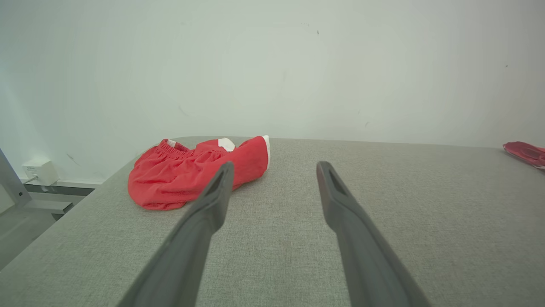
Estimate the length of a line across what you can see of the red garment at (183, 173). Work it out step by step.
Physical span ≈ 21.6 cm
Edge pixels: (129, 175), (264, 171)
Span in pixels = √((264 - 129)² + (175 - 171)²) = 135 px
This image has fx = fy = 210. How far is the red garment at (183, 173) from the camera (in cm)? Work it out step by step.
Depth = focal length × physical span / span in pixels = 210 × 21.6 / 135 = 33.6 cm
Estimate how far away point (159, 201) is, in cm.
26.8
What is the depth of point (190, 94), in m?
0.631
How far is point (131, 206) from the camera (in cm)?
29.0
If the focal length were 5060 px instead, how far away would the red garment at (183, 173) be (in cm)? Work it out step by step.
Depth = focal length × physical span / span in pixels = 5060 × 21.6 / 135 = 809.6 cm
